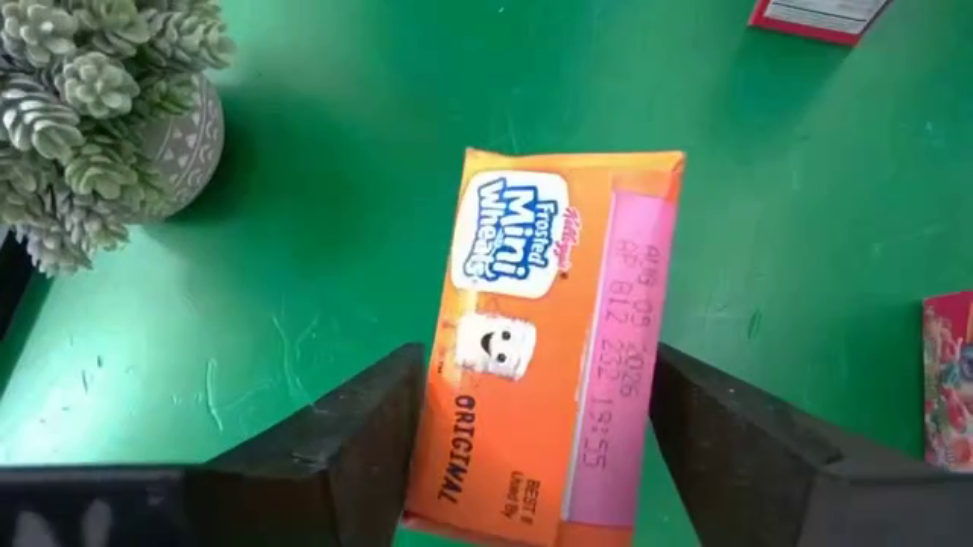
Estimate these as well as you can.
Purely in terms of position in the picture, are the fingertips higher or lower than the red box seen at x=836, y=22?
lower

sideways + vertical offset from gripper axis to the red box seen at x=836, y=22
right 123 millimeters; up 84 millimeters

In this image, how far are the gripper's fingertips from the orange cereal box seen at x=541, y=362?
24 millimeters

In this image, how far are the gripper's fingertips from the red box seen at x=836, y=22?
189 millimeters

